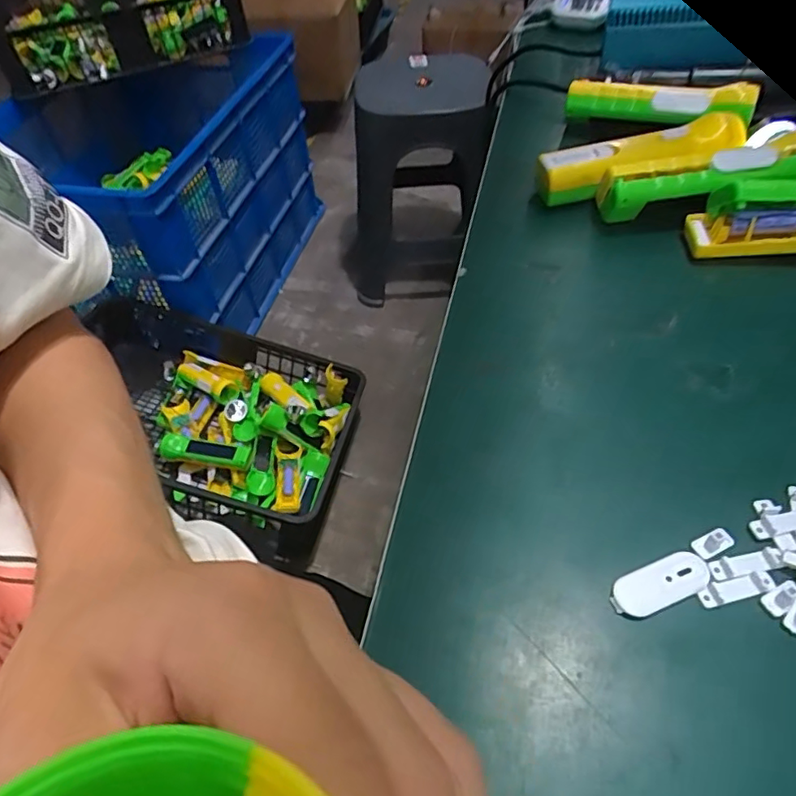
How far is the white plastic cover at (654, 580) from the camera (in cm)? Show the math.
Endpoints: (614, 606), (706, 563)
True span ~ 4.9 cm
Apparent span = sqrt((706 - 614)**2 + (606 - 563)**2) = 102 px
Focal length ~ 570 px
Depth = focal length * true span / apparent span = 570 * 4.9 / 102 = 27.4 cm
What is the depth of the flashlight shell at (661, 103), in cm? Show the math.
Endpoints: (565, 100), (756, 104)
True span ~ 18.9 cm
Apparent span = sqrt((756 - 565)**2 + (104 - 100)**2) = 191 px
Depth = focal length * true span / apparent span = 570 * 18.9 / 191 = 56.4 cm
